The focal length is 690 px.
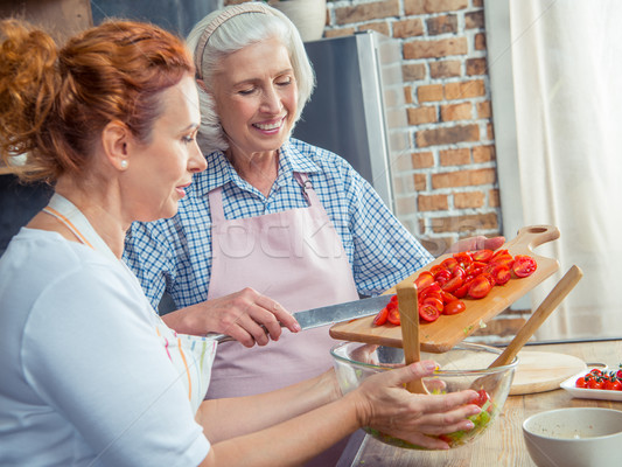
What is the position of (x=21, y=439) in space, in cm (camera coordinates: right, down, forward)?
(-27, 19, 64)

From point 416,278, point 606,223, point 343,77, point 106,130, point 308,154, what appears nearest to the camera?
point 106,130

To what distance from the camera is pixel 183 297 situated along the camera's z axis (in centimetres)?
117

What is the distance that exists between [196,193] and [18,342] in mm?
605

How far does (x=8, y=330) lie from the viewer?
60 cm

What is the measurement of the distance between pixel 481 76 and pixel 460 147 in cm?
23

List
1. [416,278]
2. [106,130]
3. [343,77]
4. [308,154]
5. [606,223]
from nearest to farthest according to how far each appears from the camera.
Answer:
[106,130] → [416,278] → [308,154] → [343,77] → [606,223]

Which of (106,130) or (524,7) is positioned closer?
(106,130)

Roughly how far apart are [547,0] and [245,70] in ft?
4.26

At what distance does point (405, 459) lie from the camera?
0.75 metres

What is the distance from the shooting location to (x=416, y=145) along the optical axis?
7.07ft

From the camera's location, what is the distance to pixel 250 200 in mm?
1201

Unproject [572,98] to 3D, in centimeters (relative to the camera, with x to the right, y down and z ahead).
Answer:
(80, -41, 208)

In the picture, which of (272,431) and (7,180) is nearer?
(272,431)

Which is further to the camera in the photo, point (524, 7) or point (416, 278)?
point (524, 7)

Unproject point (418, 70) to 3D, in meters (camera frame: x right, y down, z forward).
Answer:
(0.34, -0.51, 2.14)

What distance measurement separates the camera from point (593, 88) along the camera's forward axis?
81.3 inches

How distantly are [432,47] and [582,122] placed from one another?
51cm

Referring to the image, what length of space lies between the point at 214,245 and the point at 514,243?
491 millimetres

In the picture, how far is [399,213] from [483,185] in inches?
14.5

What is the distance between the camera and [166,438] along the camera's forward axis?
2.02 ft

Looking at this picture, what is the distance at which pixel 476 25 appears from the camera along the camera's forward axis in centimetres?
210

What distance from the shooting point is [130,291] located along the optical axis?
0.67 metres
